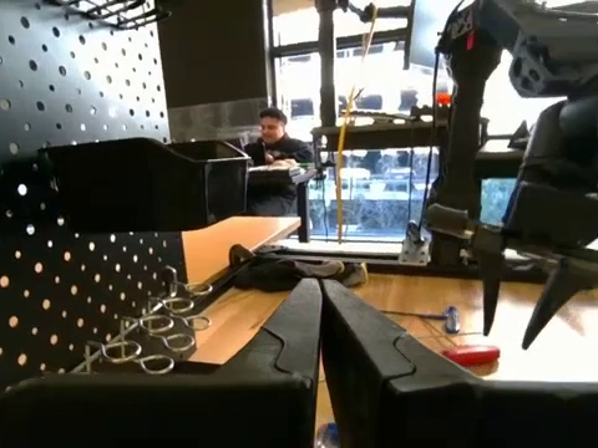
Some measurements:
> How far does the point at 488,361 lie from the point of view of this shot?
A) 108mm
B) 470mm
C) 977mm
D) 226mm
B) 470mm
> please estimate depth for the point at 115,135
A) 639mm
B) 326mm
B) 326mm
> How far into the scene is the point at 191,31, counting from the camera?
A) 1787mm
B) 2511mm
C) 3530mm
C) 3530mm
> How much distance separates the camera from the point at 460,258?
A) 456mm
B) 748mm
B) 748mm
> In three-dimensional space, how far apart are the point at 542,303 and the point at 115,135?
A) 178mm
B) 381mm
B) 381mm
> I want to know how far the point at 211,249 is from the camera.
A) 563mm
B) 1002mm
B) 1002mm
